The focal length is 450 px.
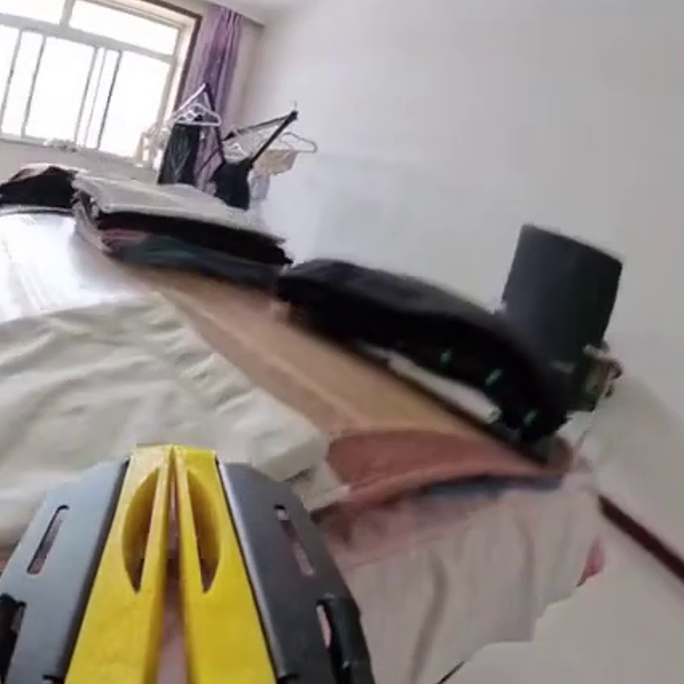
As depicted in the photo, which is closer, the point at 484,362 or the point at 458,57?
the point at 484,362

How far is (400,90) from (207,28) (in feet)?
11.335

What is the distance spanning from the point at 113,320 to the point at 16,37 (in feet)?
22.187

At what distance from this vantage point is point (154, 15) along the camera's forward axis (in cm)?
550.3

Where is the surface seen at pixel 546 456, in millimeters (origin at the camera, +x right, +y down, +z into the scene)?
(432, 214, 905)

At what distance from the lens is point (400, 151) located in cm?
461.4

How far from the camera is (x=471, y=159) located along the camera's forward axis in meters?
4.046

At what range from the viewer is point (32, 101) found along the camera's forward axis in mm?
4858

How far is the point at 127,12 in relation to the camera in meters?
5.260

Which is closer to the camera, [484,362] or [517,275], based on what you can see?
[484,362]

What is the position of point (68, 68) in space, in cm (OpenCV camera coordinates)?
(-343.4, -407.7, 500.9)

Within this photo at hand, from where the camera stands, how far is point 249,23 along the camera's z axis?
20.462 feet

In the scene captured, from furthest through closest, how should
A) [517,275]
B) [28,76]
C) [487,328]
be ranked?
[28,76], [517,275], [487,328]

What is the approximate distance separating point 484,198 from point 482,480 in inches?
145.22

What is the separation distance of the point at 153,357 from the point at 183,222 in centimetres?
85.9

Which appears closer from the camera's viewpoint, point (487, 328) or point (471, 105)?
point (487, 328)

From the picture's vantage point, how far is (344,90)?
16.914 ft

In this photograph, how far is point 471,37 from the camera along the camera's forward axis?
398.5 cm

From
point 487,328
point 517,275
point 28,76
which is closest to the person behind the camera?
point 487,328

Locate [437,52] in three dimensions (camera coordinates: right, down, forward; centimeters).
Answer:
(118.1, -287.3, 425.9)

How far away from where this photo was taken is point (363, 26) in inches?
194.48

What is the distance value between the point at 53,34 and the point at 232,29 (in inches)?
104.08

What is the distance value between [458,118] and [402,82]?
0.879 meters
